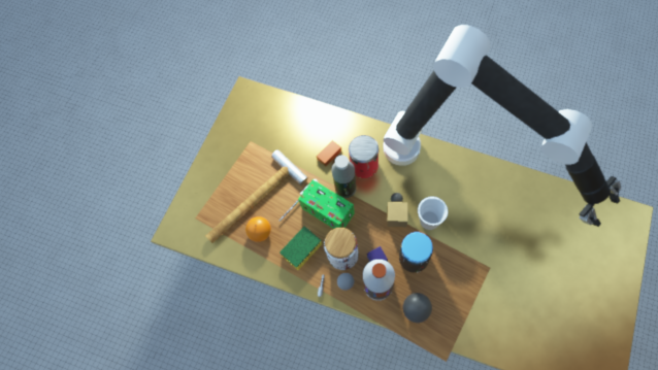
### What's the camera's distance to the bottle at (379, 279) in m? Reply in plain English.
The bottle at (379, 279) sits about 1.08 meters away.

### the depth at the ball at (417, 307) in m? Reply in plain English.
Close to 1.15 meters.

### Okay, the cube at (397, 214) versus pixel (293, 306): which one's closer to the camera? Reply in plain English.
The cube at (397, 214).

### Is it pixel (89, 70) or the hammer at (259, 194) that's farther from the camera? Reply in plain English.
Pixel (89, 70).

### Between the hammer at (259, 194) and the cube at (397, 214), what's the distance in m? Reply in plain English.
My estimate is 0.35 meters.

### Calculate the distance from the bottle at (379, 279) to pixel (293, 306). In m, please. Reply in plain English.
That's roughly 1.00 meters.

